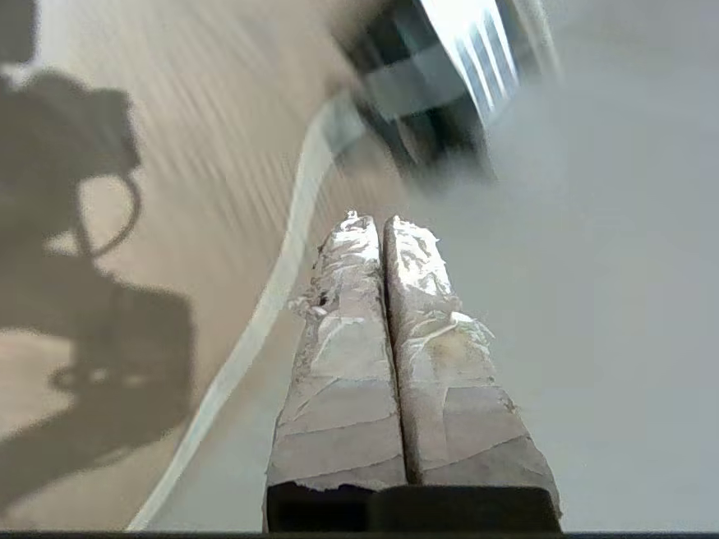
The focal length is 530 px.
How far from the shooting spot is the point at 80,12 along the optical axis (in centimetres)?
37.7

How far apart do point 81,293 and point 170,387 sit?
0.554ft

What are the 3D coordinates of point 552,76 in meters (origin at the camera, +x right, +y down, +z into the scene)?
(0.223, -0.225, 0.623)

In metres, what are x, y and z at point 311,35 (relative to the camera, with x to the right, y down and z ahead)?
(-0.048, -0.226, 0.505)

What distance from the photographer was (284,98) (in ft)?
1.71

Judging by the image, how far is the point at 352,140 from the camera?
1.964ft

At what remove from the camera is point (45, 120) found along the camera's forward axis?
39.4cm

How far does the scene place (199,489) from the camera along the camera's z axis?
0.69 meters

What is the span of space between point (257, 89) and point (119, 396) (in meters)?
0.35

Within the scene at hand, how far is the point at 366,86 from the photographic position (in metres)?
0.56

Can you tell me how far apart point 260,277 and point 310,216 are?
91mm

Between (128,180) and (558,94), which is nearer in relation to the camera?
(128,180)

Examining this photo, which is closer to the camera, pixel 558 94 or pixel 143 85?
pixel 143 85

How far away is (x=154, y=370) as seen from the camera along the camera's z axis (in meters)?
0.57

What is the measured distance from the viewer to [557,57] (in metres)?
0.62

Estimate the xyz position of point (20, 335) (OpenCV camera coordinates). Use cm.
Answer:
(-30.6, 6.0, 45.7)

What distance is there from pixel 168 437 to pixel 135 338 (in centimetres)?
16.3

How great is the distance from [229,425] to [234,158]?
0.36 metres

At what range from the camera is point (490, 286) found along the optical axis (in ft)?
1.81

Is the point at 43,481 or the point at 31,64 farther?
the point at 43,481

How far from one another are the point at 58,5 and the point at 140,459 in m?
0.49
